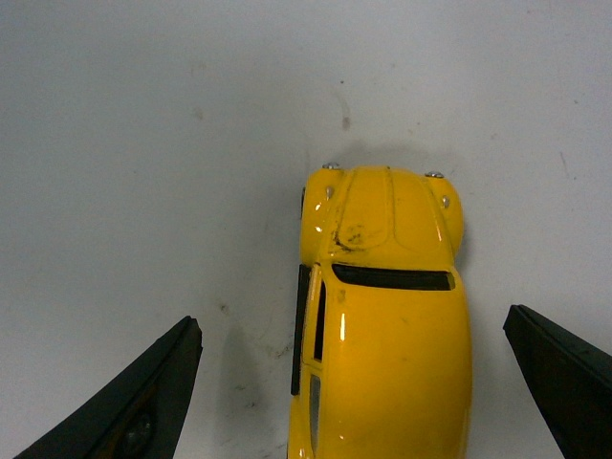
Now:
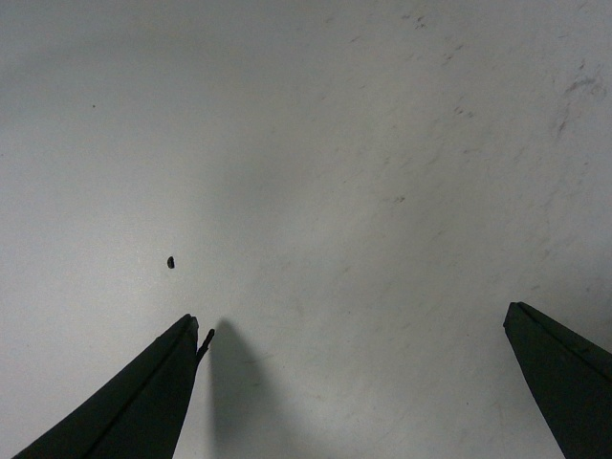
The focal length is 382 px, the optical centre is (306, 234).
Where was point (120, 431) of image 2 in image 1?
on the gripper
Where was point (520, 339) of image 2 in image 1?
on the gripper
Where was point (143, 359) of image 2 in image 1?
on the gripper
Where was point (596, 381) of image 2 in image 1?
on the gripper
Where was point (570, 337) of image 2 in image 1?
on the gripper
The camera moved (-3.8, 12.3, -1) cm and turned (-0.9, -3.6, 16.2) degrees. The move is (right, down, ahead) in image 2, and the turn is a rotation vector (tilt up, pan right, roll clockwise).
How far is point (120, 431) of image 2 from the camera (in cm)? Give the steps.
Match in image 1: it moves with the camera, so can't triangulate
Estimated depth ≈ 6.5 cm
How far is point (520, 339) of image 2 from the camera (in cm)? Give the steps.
Match in image 1: it moves with the camera, so can't triangulate
Estimated depth ≈ 9.0 cm
